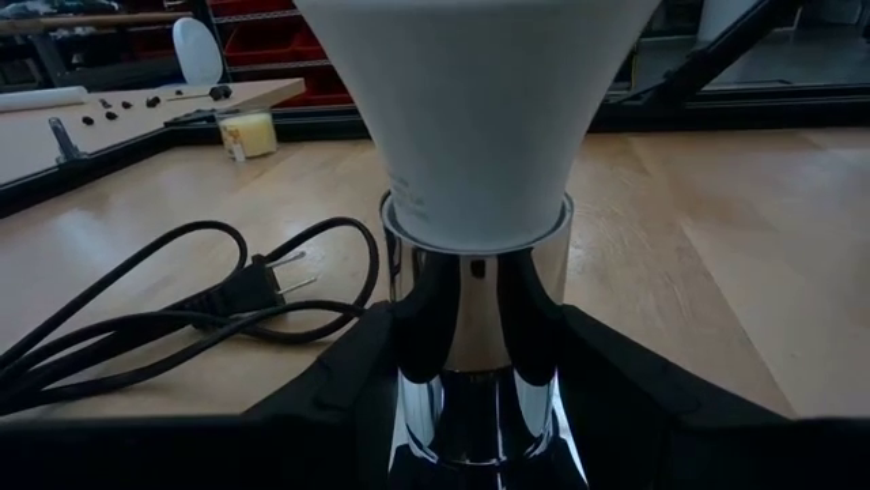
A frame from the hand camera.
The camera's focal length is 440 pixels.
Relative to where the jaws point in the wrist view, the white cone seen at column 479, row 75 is 5.7 centimetres up.
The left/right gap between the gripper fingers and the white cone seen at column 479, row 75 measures 0.5 centimetres to the left.
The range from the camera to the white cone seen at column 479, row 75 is 6.0 centimetres.
